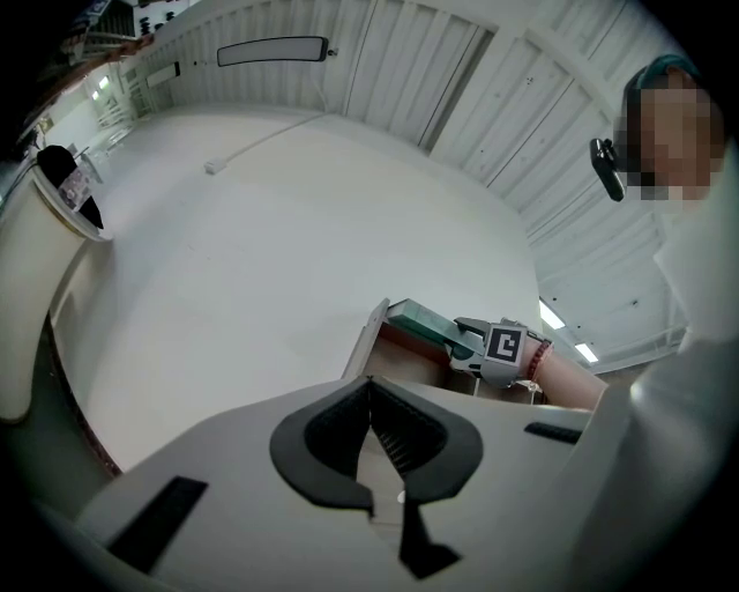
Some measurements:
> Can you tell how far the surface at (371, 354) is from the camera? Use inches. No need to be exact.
19 inches
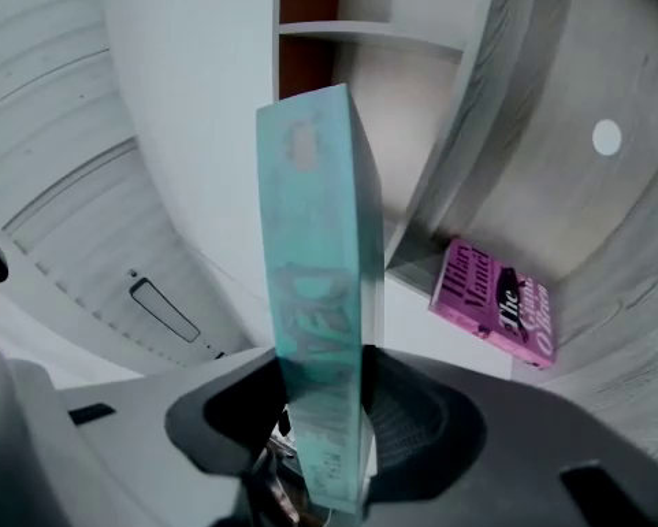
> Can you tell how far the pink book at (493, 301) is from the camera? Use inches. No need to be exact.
11 inches
